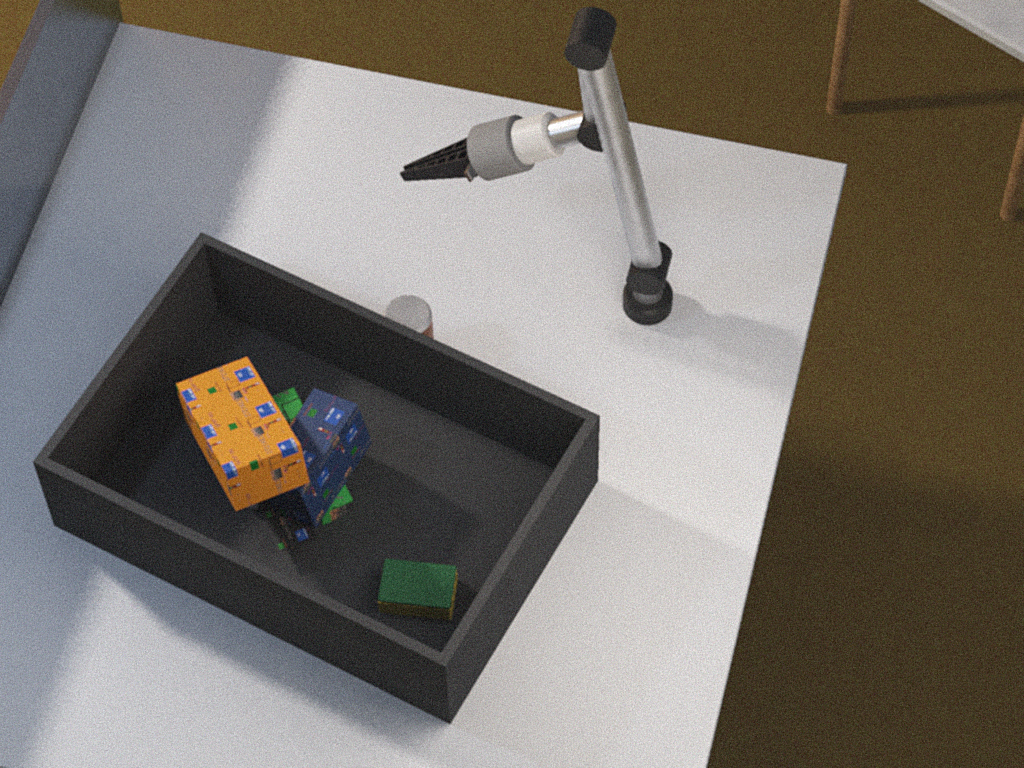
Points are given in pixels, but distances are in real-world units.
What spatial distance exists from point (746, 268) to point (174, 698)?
3.265 feet

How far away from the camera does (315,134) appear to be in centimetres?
389.8

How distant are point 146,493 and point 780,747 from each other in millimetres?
1241

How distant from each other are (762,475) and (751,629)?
87.4cm

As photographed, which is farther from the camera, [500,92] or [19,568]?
[500,92]

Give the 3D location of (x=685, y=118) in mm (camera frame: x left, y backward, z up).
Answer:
(-318, -4963, 486)

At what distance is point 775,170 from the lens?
385.4 centimetres

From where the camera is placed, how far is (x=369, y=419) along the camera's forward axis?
3.646 metres

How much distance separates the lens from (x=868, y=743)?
4.314 m

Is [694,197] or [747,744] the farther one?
[747,744]

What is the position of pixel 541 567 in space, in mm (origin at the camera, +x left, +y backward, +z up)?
(-38, -3507, -237)

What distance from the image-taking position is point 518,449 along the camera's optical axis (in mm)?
3610

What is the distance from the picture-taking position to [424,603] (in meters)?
3.460

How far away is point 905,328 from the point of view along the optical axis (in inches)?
185.82

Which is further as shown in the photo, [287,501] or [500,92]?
[500,92]

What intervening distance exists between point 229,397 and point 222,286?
0.768 ft

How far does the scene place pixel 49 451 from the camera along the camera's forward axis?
3434mm

